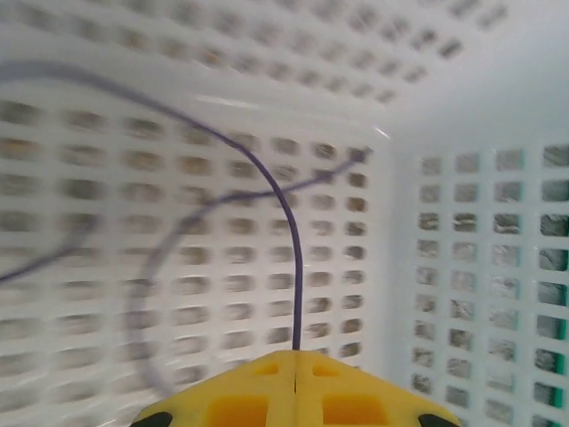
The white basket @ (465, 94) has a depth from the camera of 0.12 meters.
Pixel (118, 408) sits 0.11 meters from the camera.
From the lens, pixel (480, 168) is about 0.13 meters away.
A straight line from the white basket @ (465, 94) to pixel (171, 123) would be 0.09 meters long.
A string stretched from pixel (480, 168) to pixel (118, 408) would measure 0.13 meters.
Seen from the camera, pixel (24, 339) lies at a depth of 0.10 meters.
